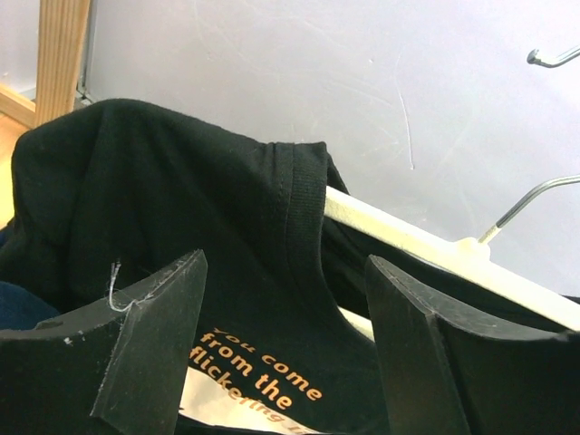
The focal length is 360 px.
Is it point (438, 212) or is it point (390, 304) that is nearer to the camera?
point (390, 304)

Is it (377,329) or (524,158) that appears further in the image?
(524,158)

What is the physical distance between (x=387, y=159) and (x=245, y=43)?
27.9cm

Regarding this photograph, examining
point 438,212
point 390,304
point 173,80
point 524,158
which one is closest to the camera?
point 390,304

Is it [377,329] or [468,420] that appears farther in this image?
[377,329]

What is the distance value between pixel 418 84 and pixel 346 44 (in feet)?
0.360

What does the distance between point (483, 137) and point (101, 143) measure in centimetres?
47.4

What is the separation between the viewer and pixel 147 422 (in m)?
0.087

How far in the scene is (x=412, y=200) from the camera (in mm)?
573

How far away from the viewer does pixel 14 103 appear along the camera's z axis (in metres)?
0.552

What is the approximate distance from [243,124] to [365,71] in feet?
0.767

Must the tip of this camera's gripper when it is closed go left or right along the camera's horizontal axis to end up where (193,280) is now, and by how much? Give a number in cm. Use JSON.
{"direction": "left", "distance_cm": 3.2}

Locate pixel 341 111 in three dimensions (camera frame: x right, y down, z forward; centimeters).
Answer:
(7.7, -16.1, 53.4)

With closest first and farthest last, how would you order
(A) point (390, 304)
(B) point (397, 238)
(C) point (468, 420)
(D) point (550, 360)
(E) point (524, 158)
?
1. (D) point (550, 360)
2. (C) point (468, 420)
3. (A) point (390, 304)
4. (B) point (397, 238)
5. (E) point (524, 158)

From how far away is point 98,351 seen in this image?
63mm

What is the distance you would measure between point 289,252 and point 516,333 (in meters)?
0.110

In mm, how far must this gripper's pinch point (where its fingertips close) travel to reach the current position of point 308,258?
19

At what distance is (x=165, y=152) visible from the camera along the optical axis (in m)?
0.153

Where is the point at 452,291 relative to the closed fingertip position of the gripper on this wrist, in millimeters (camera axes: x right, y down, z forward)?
(81, 18, 21)

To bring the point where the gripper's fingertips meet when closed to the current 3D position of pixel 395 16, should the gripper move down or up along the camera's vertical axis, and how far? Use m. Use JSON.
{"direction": "up", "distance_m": 0.266}

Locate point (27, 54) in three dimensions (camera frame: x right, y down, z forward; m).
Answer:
(-0.451, -0.282, 0.602)

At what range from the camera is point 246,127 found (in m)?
0.623

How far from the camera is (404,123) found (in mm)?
505

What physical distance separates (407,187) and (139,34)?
521 mm

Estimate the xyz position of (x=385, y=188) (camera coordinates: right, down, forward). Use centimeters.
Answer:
(15.6, -4.9, 58.2)

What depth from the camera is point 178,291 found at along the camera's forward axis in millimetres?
110

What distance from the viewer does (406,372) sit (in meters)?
0.095
